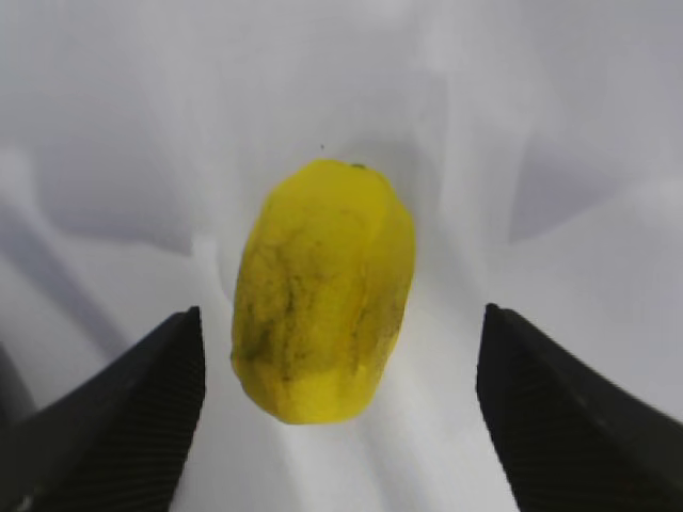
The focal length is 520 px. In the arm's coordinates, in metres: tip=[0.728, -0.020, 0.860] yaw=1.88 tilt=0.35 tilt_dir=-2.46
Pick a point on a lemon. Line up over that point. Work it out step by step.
Lemon: at (322, 291)
Where the gripper would land: (338, 346)
Gap right in the picture ~ -0.002 m
Gap up in the picture ~ 0.014 m
Picture right, in the arm's axes = (cos(yaw), sin(yaw)) = (cos(1.88), sin(1.88)) = (-0.304, 0.953)
Picture up, in the arm's axes = (-sin(yaw), cos(yaw)) = (-0.953, -0.304)
Move = gap right * picture right + gap up * picture up = -0.002 * (-0.304, 0.953) + 0.014 * (-0.953, -0.304) = (-0.013, -0.006) m
Target = tip + move = (0.728, -0.020) + (-0.013, -0.006) = (0.715, -0.026) m
Distance to move = sqrt((-0.013)**2 + (-0.006)**2) = 0.014 m
Lined up before the move (within 0.02 m)? 0.014 < 0.02, so yes
